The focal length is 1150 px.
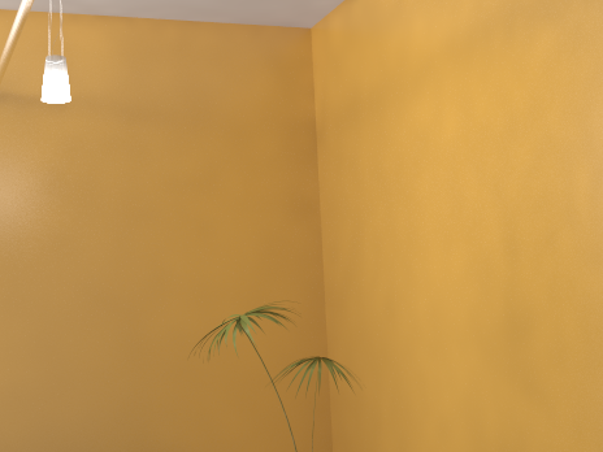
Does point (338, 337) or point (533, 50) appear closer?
point (533, 50)

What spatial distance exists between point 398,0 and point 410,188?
1408 millimetres

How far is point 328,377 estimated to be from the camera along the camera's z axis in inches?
386

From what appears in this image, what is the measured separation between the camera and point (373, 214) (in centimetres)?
887

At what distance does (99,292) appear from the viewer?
9.28 m

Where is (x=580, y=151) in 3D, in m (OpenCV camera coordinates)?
(1.51, -0.40, 6.15)

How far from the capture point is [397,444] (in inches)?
335

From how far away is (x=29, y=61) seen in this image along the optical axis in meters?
9.32

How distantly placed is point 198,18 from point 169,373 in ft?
9.65

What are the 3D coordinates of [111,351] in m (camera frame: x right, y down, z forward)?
(-1.47, 0.96, 9.25)

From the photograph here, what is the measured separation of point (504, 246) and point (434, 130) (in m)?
1.22

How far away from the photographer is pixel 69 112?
9369 millimetres

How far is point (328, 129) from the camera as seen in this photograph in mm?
9783

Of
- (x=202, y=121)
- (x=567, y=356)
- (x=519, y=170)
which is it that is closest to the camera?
(x=567, y=356)

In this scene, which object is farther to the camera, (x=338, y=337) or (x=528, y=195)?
(x=338, y=337)

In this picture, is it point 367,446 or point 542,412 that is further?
point 367,446

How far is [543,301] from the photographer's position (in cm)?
654

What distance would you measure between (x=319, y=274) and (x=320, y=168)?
913 millimetres

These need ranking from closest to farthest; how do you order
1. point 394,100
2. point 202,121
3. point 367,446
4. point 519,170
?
1. point 519,170
2. point 394,100
3. point 367,446
4. point 202,121

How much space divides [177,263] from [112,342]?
802 mm

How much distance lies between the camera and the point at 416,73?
8.11 metres

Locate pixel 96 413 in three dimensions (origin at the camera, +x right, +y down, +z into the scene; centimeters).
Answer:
(-155, 142, 916)

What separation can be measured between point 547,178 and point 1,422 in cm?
468
